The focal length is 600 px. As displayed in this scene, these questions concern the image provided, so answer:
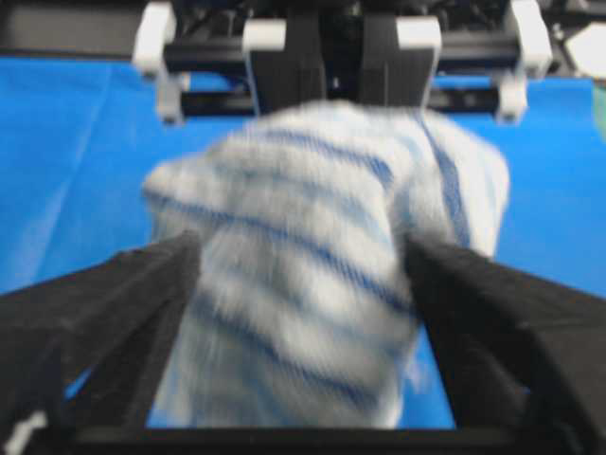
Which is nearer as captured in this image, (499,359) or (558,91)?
(499,359)

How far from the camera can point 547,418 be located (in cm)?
8.7

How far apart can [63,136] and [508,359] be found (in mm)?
547

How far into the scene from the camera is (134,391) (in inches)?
5.02

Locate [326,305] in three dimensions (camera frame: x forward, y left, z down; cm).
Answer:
(14.6, -0.8, 2.0)

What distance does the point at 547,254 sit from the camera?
485 mm

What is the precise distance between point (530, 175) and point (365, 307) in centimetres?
45.8

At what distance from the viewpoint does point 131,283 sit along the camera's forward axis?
11.8 cm

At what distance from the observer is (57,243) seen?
0.48 metres

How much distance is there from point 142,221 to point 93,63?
25.1cm

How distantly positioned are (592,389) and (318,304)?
0.230 feet

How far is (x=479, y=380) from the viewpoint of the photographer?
0.418 feet

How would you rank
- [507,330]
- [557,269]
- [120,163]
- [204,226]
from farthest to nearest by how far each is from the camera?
1. [120,163]
2. [557,269]
3. [204,226]
4. [507,330]

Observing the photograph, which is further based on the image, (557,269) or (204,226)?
(557,269)

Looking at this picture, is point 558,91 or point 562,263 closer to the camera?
point 562,263

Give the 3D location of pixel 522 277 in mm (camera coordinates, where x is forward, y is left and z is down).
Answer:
(118, -45, 11)

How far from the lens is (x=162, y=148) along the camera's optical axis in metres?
0.56

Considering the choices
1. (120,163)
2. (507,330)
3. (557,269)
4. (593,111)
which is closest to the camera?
(507,330)

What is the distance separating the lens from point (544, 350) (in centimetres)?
8.8

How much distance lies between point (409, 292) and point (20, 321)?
0.312 feet

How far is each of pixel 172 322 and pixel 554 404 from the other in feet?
0.29

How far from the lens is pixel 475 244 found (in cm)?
15.0

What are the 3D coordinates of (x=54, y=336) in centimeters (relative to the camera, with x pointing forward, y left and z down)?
(9.2, 3.7, 1.7)
